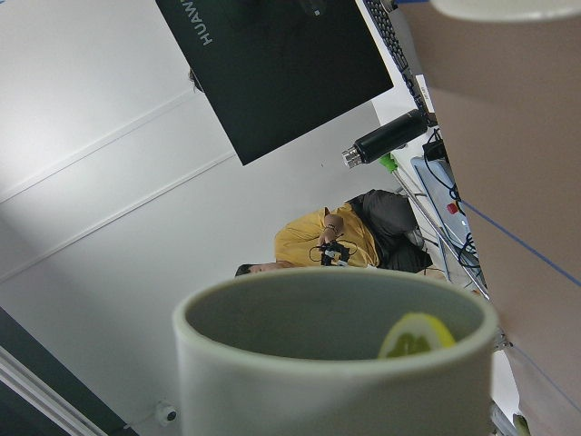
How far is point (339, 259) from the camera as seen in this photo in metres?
1.750

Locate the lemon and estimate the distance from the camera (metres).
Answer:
(416,337), 0.160 metres

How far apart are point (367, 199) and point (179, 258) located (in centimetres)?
144.1

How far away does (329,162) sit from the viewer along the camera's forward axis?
2821 millimetres

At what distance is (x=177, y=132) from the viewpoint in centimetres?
258.5

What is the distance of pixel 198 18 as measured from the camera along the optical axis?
737 mm

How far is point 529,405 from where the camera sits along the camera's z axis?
1.117m

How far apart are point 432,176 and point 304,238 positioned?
1.163 m

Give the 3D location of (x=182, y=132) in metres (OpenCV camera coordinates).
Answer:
(-0.667, -0.522, 2.591)

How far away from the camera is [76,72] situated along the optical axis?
2394mm

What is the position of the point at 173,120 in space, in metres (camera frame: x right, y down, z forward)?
(-0.714, -0.588, 2.560)

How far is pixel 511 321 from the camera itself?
91.8 cm

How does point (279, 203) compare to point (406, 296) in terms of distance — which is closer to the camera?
point (406, 296)

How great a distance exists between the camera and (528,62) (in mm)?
457

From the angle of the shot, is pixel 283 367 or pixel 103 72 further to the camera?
pixel 103 72

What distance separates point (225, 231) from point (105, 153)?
89.0 centimetres

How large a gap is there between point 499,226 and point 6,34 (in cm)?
268.1

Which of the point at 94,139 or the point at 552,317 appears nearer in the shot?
the point at 552,317
